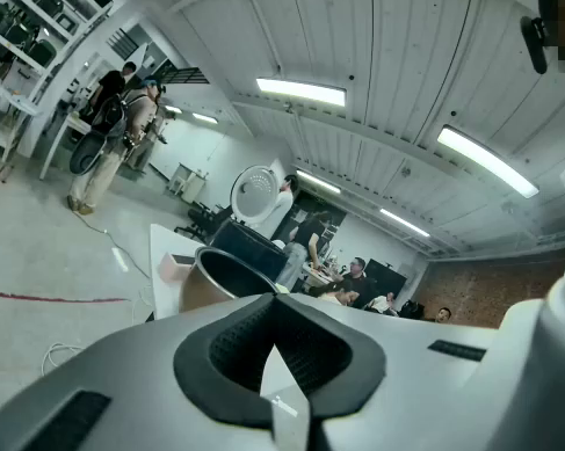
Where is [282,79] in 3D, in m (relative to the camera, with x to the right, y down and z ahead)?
(0.020, -1.664, 1.609)

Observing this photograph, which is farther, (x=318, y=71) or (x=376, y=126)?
(x=376, y=126)

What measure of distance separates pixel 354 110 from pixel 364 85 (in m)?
0.461

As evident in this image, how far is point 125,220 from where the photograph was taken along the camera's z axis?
177.4cm

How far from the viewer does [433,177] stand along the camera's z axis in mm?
2152

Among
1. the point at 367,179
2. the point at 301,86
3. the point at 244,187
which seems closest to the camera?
the point at 244,187

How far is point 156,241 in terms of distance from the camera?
1.727ft

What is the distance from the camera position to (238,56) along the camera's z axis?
1875 mm

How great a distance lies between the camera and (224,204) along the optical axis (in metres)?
3.710

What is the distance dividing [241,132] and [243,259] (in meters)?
4.428

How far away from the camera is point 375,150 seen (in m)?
2.463

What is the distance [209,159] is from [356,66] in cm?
384.0

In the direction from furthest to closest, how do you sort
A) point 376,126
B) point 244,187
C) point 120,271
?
1. point 376,126
2. point 120,271
3. point 244,187

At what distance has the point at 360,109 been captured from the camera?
188.4 centimetres

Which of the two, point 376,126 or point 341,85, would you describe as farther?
point 376,126

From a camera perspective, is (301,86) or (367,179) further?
(367,179)

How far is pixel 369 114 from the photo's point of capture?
1.867 meters

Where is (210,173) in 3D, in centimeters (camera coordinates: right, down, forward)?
(-177.0, -127.2, 397.4)

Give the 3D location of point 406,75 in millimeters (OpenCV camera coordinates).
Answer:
(1215, -1382, 1125)

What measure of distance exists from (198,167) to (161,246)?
4227 millimetres

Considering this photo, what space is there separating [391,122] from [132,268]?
10.665ft

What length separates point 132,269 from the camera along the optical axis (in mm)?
1267

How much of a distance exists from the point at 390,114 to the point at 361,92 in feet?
1.446
